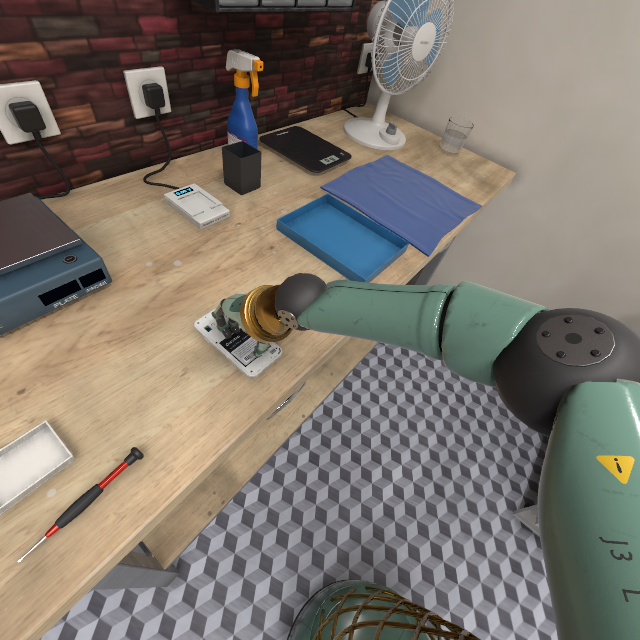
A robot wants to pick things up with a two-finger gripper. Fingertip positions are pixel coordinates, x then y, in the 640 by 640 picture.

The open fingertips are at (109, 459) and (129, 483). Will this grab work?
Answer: Yes

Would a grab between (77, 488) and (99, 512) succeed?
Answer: Yes

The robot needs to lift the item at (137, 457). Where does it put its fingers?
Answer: [[78, 489], [97, 512]]

